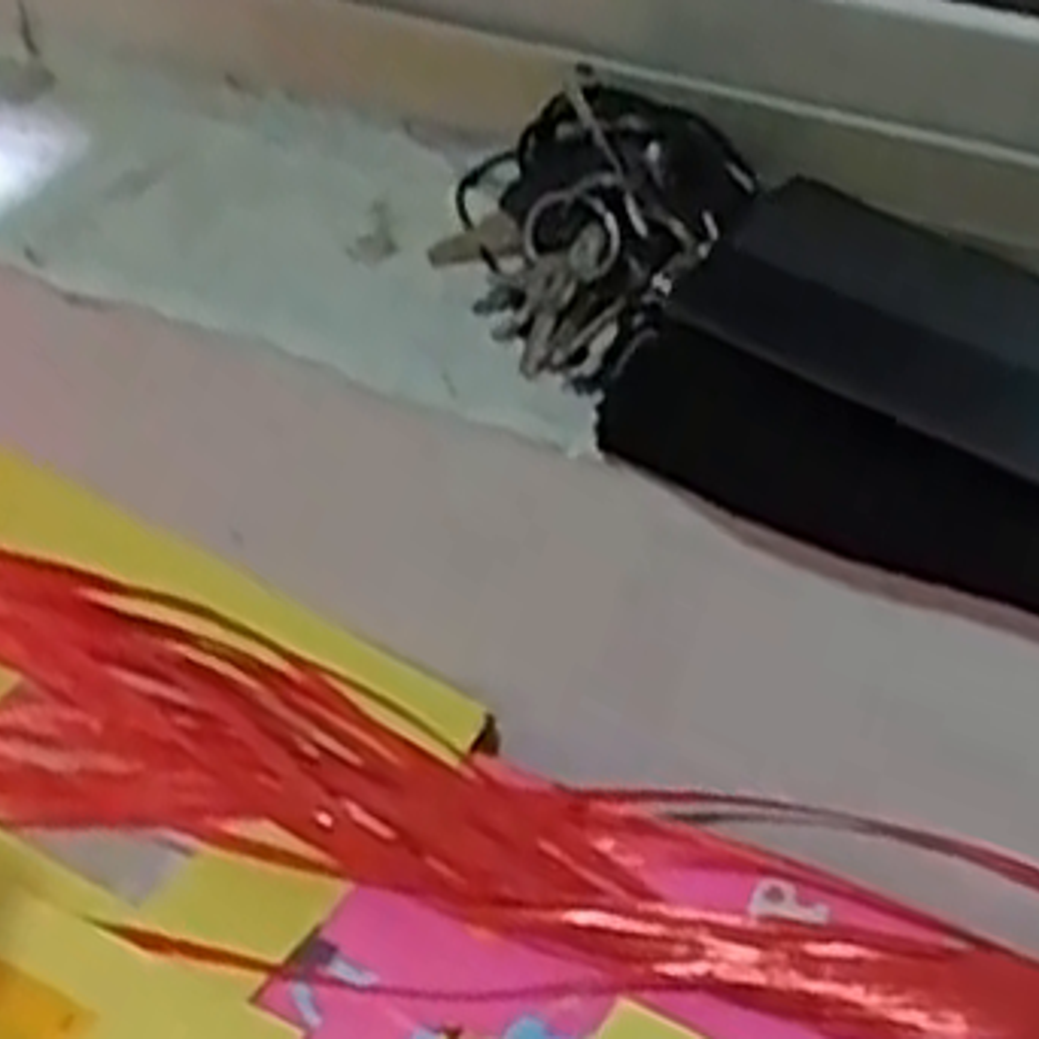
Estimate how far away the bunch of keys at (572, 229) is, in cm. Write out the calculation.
Edge pixels: (714, 126), (522, 373)
Real size ~ 9.8 cm
Apparent size = sqrt((714 - 522)**2 + (373 - 126)**2) = 313 px
Focal length ~ 1880 px
Distance = focal length * real size / apparent size = 1880 * 9.8 / 313 = 58.9 cm
